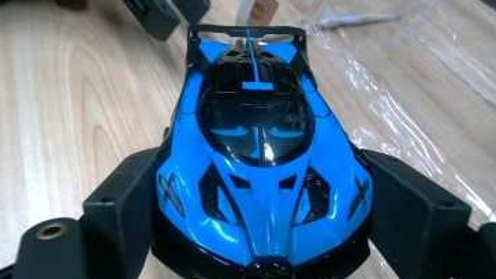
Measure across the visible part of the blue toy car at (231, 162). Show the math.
True span ≈ 6.0 cm
Endpoints: (158, 160), (365, 166)
Span in pixels = √((365 − 158)² + (166 − 160)²) = 207 px
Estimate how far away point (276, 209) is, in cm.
7.4
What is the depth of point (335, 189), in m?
0.080
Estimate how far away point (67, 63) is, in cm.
22.9
